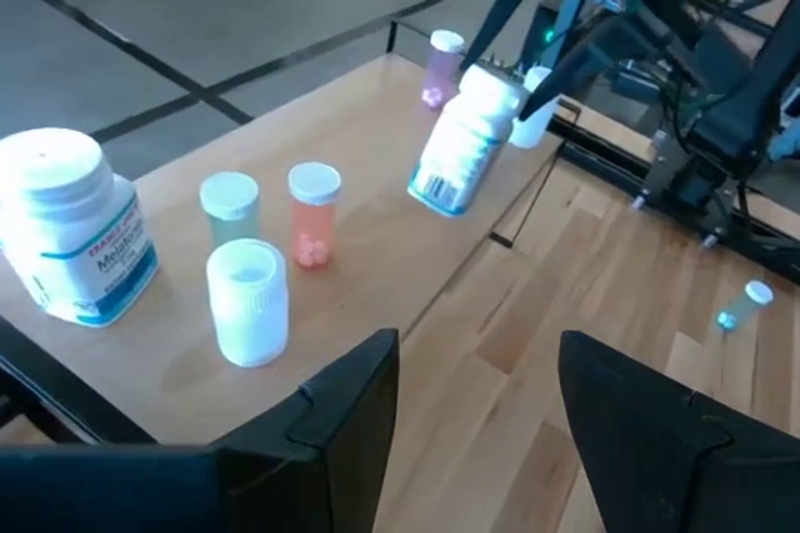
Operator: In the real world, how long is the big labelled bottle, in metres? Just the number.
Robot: 0.089
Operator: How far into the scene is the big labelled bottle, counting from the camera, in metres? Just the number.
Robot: 0.189
